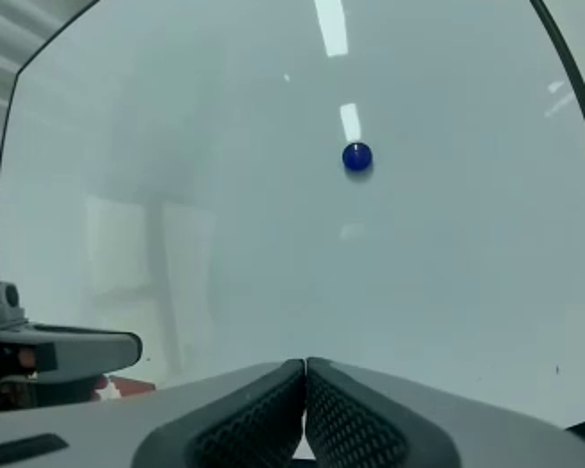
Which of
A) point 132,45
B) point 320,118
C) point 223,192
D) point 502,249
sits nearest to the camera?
point 502,249

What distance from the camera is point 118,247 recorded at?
1.160 ft

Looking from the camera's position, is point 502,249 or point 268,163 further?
point 268,163

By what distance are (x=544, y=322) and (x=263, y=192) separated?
324mm

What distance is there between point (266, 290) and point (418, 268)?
0.509 ft

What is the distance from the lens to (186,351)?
12.34 inches

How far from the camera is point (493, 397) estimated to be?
21.1 centimetres

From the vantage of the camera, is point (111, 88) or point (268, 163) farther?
point (111, 88)

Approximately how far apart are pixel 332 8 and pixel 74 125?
0.48 metres

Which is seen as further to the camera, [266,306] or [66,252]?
[66,252]

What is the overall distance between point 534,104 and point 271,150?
0.29m

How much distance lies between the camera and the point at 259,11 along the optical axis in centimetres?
30.5

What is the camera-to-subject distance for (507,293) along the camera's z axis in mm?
215

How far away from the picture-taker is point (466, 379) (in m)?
0.22

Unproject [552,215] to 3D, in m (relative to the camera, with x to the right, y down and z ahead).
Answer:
(0.256, -0.017, 0.203)

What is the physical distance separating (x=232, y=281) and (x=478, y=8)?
43.9 cm

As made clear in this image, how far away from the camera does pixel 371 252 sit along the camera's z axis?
0.836 feet

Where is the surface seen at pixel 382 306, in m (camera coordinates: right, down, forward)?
(0.087, 0.070, 0.250)

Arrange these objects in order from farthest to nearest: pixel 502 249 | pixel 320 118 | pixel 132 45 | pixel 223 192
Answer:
1. pixel 132 45
2. pixel 223 192
3. pixel 320 118
4. pixel 502 249

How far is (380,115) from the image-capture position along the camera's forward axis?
0.26 m

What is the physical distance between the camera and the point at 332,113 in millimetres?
271

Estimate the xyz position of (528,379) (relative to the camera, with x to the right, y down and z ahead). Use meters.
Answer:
(0.238, 0.151, 0.201)

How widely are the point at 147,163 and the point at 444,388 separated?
0.45 m
